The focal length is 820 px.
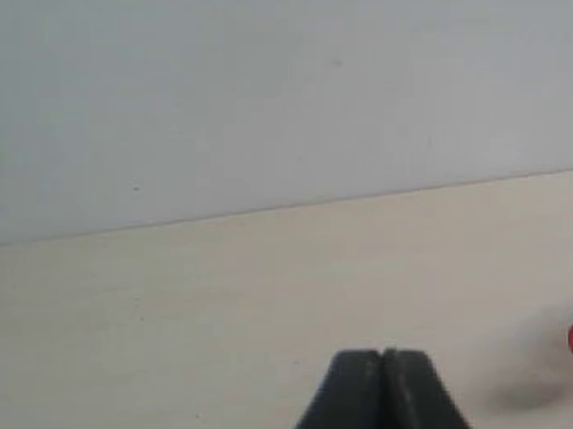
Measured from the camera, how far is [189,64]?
646 millimetres

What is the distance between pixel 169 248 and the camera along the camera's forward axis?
2.196 ft

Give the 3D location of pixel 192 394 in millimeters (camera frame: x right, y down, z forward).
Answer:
(-54, 105, 491)

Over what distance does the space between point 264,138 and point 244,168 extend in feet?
0.104

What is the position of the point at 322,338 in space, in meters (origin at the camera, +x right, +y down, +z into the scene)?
(0.023, 0.079, 0.527)

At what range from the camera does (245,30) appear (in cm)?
63.8

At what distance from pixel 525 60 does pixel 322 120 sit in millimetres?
181

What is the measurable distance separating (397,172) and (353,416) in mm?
629

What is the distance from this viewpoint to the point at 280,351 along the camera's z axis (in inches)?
20.45

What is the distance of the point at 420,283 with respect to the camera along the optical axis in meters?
0.577

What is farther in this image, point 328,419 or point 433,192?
point 433,192

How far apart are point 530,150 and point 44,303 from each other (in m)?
0.423

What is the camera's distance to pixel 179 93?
658mm

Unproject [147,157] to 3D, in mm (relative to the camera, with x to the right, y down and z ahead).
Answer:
(-112, -47, 681)

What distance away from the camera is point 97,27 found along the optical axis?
62.6 cm

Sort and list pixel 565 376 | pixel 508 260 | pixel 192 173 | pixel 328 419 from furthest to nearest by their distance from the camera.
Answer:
pixel 192 173, pixel 508 260, pixel 565 376, pixel 328 419

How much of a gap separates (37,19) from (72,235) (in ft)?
0.595

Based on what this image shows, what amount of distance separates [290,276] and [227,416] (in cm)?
15.8

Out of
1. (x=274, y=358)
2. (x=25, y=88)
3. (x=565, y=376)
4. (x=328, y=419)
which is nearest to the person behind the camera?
(x=328, y=419)

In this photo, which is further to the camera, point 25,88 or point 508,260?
point 25,88

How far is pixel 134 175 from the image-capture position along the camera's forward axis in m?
0.687

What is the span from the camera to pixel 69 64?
25.11 inches

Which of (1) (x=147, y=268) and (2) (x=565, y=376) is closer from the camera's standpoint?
(2) (x=565, y=376)
